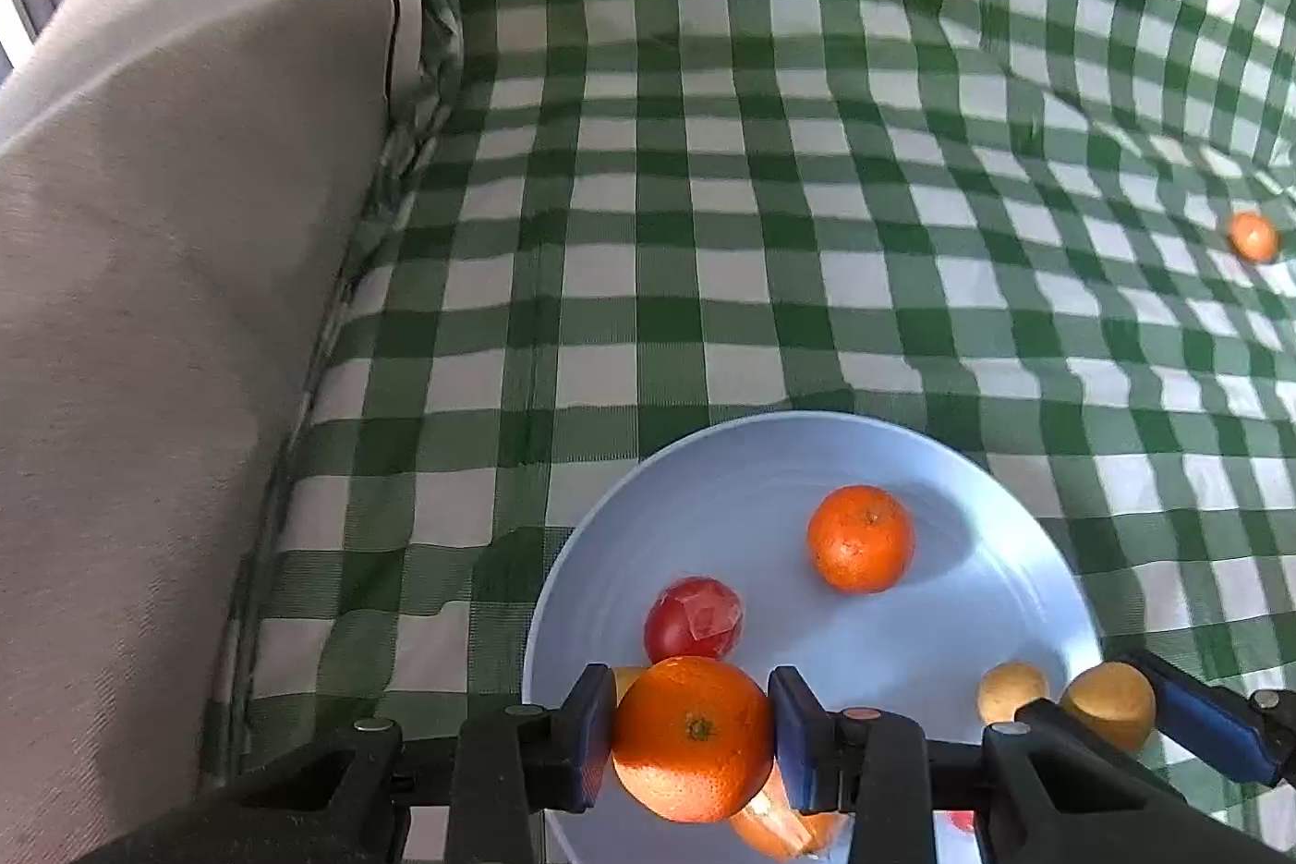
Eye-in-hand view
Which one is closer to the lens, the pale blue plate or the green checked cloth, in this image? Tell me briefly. The pale blue plate, it seems.
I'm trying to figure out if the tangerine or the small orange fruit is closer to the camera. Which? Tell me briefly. Closer: the tangerine
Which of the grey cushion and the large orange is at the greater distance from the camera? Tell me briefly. It would be the grey cushion.
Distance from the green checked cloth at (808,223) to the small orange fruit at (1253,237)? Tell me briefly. Estimated: 35.6 cm.
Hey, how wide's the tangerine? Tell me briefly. About 3.8 cm across.
